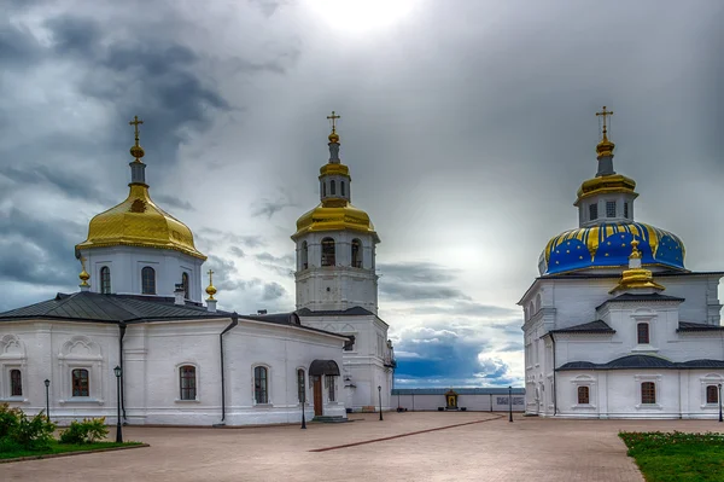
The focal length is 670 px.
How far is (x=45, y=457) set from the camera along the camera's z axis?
15.0m

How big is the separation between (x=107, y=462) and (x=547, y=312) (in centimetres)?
3094

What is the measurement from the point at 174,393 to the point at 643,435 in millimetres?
18484

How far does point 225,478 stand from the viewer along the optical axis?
12.1 m

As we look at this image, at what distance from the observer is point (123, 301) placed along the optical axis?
33.5 m

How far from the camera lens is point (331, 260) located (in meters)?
48.7

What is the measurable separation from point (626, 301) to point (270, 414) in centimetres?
2042

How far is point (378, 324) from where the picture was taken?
162ft

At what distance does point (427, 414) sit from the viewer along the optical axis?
44.1m

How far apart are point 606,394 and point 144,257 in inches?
1019

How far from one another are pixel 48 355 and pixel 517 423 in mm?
20903

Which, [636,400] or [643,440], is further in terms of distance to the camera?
[636,400]

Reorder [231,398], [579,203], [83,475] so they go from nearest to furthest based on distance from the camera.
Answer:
[83,475] < [231,398] < [579,203]

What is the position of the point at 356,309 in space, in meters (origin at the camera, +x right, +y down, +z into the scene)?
(-0.39, 4.89, 47.78)

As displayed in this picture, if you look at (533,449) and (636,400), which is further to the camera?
(636,400)

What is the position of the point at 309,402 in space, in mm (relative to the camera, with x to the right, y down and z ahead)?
(-2550, 7854, 32625)

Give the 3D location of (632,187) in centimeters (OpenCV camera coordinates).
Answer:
(1967, -386, 4878)

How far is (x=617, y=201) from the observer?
48.1 meters

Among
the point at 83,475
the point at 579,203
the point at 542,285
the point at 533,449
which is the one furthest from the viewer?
the point at 579,203

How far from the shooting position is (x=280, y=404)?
30.0 metres

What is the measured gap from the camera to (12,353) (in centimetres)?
2778

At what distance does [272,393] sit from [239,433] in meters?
5.29
